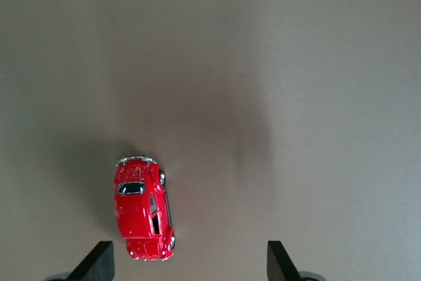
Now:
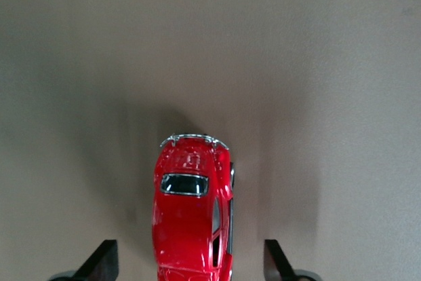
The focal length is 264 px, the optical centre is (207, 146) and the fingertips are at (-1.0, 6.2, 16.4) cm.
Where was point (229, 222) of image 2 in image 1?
[166, 206]
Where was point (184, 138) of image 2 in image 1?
[130, 159]
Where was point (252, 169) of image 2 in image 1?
[175, 172]
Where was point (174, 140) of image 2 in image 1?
[124, 162]
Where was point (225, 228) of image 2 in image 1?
[161, 210]
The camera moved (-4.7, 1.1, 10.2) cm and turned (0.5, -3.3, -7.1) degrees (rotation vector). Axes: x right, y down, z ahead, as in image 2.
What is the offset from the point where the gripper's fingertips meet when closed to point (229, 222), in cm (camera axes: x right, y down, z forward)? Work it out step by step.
Same point in image 1: (166, 206)
Lens distortion: small
Corrected for the turn = (166, 206) rotated by (-0.5, 3.3, 7.1) degrees = (174, 203)
Shift in x = 174 - 229 = -55 px
Pixels from centre = 174 - 207 = -33 px
Depth = (focal length · move right - pixels from centre · move ahead) / shift = (264 · (-4.7) - (-33) · 10.2) / (-55) = (-1240.8 - (-336.6)) / (-55) = -904.2 / (-55) = 16.4 cm
Right of the camera = (x - centre x) · depth / focal length = (229 - 207) · 16.4 / 264 = 1.4 cm
Down from the camera = (y - centre y) · depth / focal length = (222 - 146) · 16.4 / 264 = 4.7 cm
From the fingertips = (right, down, depth) - fingertips = (1.4, 4.7, 16.4) - (-1.0, 6.2, 16.4) = (2.4, -1.5, 0.0) cm
Between the fingers? maybe
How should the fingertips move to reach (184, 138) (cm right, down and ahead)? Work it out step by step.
Same point in image 1: (130, 159)
Lens distortion: small
Corrected for the turn = (130, 159) rotated by (-0.5, 3.3, 7.1) degrees = (145, 153)
Shift in x = 145 - 184 = -39 px
Pixels from centre = 145 - 207 = -62 px
Depth = (focal length · move right - pixels from centre · move ahead) / shift = (264 · (-4.7) - (-62) · 10.2) / (-39) = (-1240.8 - (-632.4)) / (-39) = -608.4 / (-39) = 15.6 cm
Right of the camera = (x - centre x) · depth / focal length = (184 - 207) · 15.6 / 264 = -1.4 cm
Down from the camera = (y - centre y) · depth / focal length = (138 - 146) · 15.6 / 264 = -0.5 cm
From the fingertips = (right, down, depth) - fingertips = (-1.4, -0.5, 15.6) - (-1.0, 6.2, 16.4) = (-0.4, -6.7, -0.8) cm
Between the fingers? no
